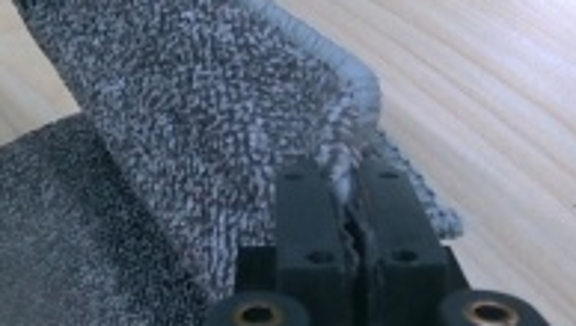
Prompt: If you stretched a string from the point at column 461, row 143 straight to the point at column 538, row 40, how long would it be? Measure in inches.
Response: 2.4 inches.

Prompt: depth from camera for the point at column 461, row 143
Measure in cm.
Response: 21.7 centimetres.

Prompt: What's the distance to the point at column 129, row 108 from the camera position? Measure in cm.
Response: 14.2 centimetres.

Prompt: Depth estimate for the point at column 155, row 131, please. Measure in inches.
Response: 5.3 inches.

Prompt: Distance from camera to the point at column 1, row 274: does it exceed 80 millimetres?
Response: Yes.

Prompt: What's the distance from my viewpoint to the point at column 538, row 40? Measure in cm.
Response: 24.6 centimetres.

